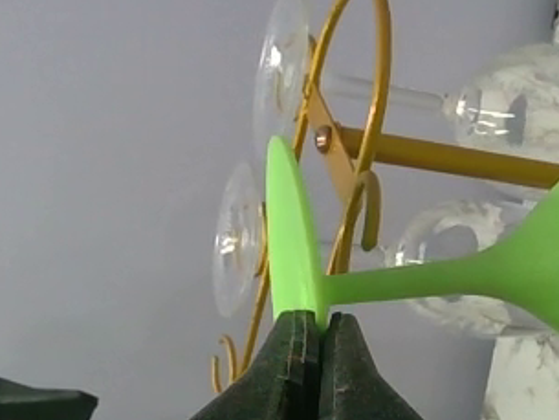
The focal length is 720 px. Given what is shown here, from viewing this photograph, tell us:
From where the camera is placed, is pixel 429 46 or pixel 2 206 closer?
pixel 2 206

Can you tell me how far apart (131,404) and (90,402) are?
1.206 feet

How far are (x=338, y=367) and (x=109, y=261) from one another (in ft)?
2.152

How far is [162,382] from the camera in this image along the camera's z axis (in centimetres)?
75.8

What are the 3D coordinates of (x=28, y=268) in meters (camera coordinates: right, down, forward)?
(-0.243, 0.058, 0.725)

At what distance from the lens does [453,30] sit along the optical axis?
0.765m

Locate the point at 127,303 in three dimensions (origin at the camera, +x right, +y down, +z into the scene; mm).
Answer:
(-152, 95, 743)

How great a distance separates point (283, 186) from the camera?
175 mm

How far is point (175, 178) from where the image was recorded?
0.738m

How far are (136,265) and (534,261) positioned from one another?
1.997 ft

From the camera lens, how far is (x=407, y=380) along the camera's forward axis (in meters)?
0.798

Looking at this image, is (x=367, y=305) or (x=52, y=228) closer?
(x=52, y=228)

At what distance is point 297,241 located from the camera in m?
0.162

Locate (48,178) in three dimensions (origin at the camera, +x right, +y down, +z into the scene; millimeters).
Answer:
(-221, -29, 719)

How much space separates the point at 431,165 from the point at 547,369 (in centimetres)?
48.5

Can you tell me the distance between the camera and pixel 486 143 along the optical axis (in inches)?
11.68

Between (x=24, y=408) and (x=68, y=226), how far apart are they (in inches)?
12.83

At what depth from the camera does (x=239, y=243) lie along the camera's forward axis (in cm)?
32.2

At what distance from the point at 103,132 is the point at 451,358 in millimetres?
447

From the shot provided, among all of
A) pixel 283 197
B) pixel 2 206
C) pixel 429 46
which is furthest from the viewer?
pixel 429 46

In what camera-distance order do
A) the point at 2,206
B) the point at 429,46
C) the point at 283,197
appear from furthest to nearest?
the point at 429,46 → the point at 2,206 → the point at 283,197

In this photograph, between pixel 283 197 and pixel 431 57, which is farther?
pixel 431 57

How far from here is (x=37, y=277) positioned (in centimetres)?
72.7
